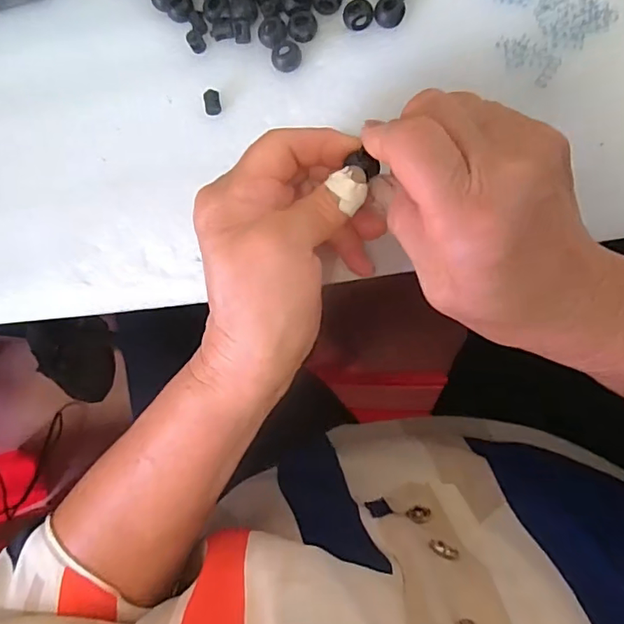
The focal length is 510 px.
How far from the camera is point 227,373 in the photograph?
0.767 feet

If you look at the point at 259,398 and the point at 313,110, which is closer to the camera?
the point at 259,398

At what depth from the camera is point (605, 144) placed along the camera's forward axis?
269 millimetres

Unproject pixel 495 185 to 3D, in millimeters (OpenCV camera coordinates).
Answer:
(65, -46, 184)

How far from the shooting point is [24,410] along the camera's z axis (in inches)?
41.71

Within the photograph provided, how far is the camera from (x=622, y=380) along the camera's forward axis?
230 millimetres

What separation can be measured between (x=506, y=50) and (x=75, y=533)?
34.7cm

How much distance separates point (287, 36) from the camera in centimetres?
29.1

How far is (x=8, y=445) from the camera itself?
1071 mm

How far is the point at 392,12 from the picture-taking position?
28.3 cm

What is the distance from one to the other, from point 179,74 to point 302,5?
0.284ft

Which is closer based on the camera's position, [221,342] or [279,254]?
[279,254]

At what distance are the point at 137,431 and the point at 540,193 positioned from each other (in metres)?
0.22

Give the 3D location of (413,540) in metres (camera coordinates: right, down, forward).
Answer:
(0.044, 0.100, 0.246)

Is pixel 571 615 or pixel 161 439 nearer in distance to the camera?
pixel 571 615

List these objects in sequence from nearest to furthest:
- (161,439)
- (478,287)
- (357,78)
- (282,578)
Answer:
(478,287) → (282,578) → (161,439) → (357,78)

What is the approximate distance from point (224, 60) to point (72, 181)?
0.12 m

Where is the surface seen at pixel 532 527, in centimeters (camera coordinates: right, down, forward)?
(9.5, 9.2, 24.4)

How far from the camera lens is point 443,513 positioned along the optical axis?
0.28 meters

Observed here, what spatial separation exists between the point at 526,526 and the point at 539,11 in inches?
10.45

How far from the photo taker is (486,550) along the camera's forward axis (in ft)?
0.82

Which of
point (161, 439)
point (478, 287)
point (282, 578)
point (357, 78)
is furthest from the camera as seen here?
point (357, 78)

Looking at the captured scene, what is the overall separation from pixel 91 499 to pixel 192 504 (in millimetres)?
53
